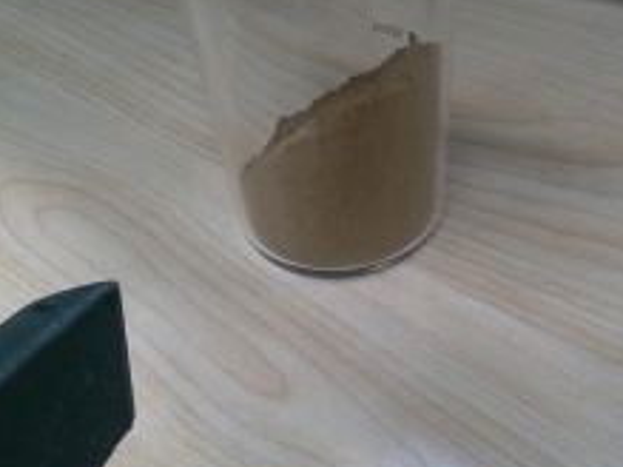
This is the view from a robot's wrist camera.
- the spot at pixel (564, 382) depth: 18.4 cm
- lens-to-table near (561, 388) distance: 18.3 cm
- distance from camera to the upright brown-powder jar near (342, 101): 18.4 cm
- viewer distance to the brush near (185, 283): Not in the image
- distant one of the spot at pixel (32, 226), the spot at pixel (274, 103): The spot at pixel (32, 226)
